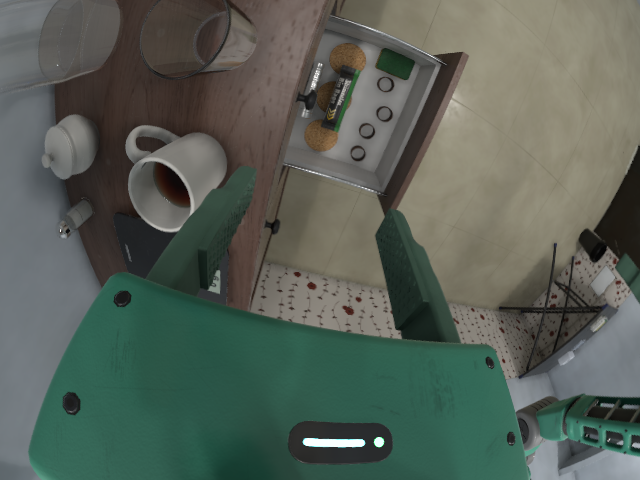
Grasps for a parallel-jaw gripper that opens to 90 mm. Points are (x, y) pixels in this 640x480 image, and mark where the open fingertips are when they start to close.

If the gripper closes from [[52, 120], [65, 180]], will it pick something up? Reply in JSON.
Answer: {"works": true}

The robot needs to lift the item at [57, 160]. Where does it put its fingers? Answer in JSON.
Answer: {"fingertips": [[53, 122], [68, 180]]}

